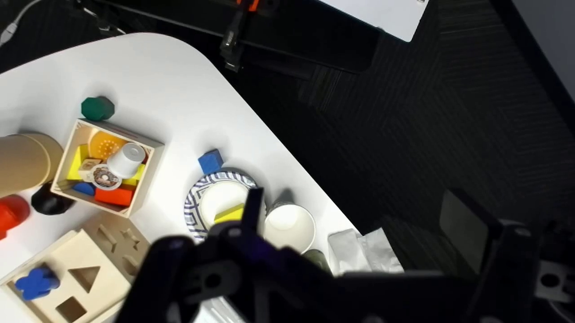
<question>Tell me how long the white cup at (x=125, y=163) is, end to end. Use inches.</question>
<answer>2.4 in</answer>
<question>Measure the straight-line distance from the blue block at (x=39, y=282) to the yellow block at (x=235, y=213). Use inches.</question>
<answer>12.2 in</answer>
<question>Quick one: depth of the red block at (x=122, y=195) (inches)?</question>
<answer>22.9 in</answer>
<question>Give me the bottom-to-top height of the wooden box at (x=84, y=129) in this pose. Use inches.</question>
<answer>2.5 in</answer>
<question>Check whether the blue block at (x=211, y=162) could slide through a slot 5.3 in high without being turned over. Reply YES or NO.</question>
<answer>YES</answer>
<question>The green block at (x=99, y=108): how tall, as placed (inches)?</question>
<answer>1.8 in</answer>
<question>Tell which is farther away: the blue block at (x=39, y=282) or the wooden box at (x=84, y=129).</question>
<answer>the wooden box</answer>
